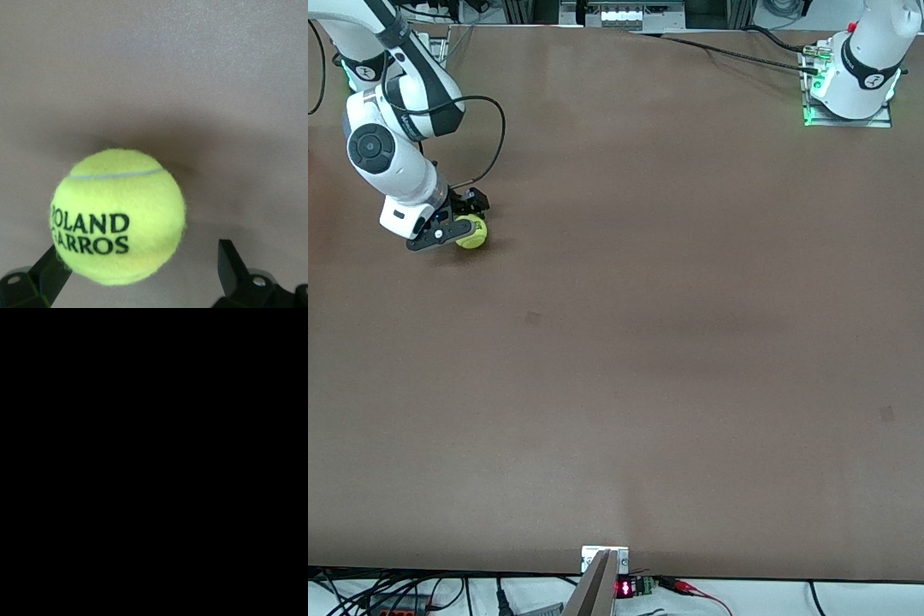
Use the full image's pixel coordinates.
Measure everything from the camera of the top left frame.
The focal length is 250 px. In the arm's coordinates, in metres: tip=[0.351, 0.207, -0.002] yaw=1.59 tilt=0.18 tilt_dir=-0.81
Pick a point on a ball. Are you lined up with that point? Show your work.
Ball: pixel (117, 215)
Where the gripper would land: (148, 242)
Gap right in the picture ≈ 0.000 m
Gap up in the picture ≈ 0.050 m
Picture right, in the arm's axes = (cos(yaw), sin(yaw)) = (cos(1.59), sin(1.59)) = (-0.019, 1.000)
Picture up, in the arm's axes = (-sin(yaw), cos(yaw)) = (-1.000, -0.019)
Move = gap right · picture right + gap up · picture up = 0.000 · (-0.019, 1.000) + 0.050 · (-1.000, -0.019) = (-0.050, -0.001) m
Target = tip + move = (0.351, 0.207) + (-0.050, -0.001) = (0.301, 0.206) m
Length of the move = √((-0.050)² + (-0.001)²) = 0.050 m
Lined up (within 0.02 m)? 0.050 ≥ 0.02, so no
